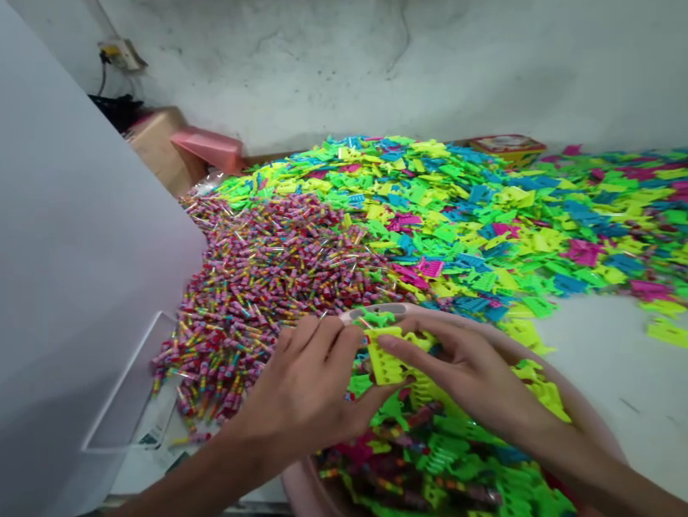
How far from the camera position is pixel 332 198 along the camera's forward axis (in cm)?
62.2

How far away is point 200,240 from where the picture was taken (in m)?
0.61

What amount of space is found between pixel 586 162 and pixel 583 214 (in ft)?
2.16

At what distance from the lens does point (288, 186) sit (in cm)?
67.0

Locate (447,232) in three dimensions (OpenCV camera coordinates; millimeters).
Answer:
(244, -86, 676)

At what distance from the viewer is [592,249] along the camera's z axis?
636 millimetres

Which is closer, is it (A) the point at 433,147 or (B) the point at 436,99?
(A) the point at 433,147

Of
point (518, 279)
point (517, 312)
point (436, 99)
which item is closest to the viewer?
point (517, 312)

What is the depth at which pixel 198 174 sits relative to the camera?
0.92 m

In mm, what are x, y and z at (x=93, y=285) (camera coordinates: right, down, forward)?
(-362, 51, 336)

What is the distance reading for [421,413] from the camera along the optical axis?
26.2 centimetres

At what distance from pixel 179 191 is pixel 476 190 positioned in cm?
85.3

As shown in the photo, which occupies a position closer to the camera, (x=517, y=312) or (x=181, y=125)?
(x=517, y=312)

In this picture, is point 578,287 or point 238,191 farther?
point 238,191

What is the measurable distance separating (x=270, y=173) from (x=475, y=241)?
1.997 ft

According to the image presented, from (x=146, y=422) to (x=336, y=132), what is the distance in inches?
46.53

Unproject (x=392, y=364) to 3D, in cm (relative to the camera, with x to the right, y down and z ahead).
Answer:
(3.7, 11.5, 22.5)

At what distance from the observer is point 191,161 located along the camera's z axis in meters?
0.87

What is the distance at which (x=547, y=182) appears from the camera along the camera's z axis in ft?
2.57

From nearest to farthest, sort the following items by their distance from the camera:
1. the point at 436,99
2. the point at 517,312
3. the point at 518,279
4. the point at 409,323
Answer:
the point at 409,323 → the point at 517,312 → the point at 518,279 → the point at 436,99

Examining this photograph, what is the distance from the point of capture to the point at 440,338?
22.9 centimetres

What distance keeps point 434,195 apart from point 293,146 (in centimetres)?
65.0

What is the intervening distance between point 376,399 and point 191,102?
1.19 meters
